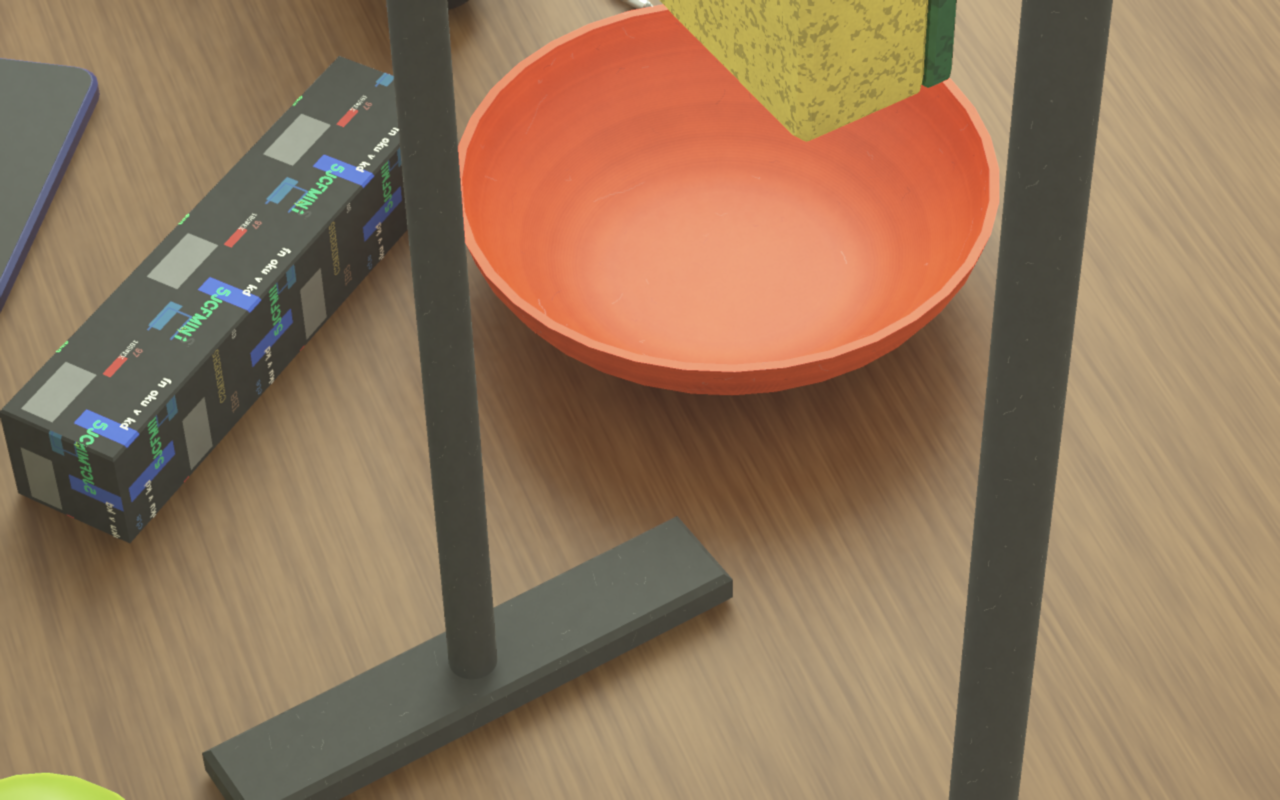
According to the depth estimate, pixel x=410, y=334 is one hundred three centimetres from the camera.
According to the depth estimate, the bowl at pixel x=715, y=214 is one hundred six centimetres from the camera.
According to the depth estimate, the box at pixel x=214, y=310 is ninety-eight centimetres from the camera.
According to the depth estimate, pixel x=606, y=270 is one hundred four centimetres from the camera.
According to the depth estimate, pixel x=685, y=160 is one hundred seven centimetres from the camera.
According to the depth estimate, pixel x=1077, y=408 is one hundred centimetres from the camera.
